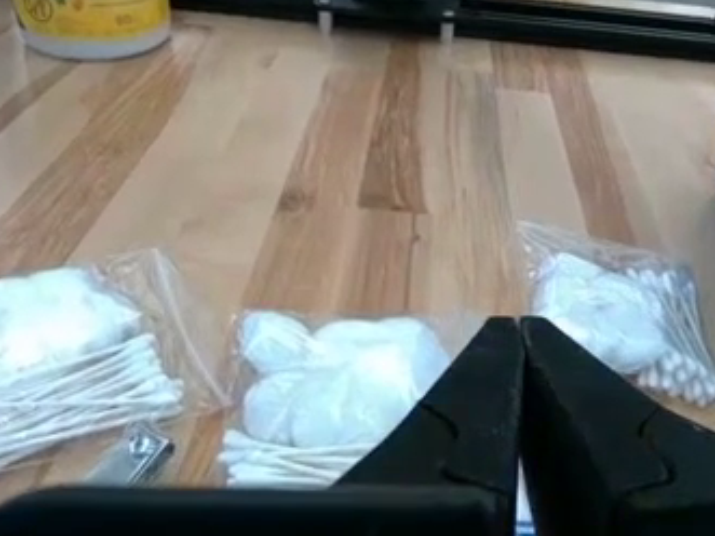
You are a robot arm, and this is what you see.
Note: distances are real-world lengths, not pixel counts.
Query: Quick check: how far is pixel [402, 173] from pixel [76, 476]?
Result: They're about 24.6 centimetres apart.
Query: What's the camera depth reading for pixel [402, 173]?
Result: 42.9 centimetres from the camera.
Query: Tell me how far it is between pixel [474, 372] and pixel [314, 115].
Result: I get 42.1 centimetres.
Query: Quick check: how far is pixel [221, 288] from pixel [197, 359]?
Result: About 4.7 centimetres.
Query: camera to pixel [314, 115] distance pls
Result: Close to 48.4 centimetres.
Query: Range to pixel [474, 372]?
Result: Pixel [474, 372] sits about 8.2 centimetres away.
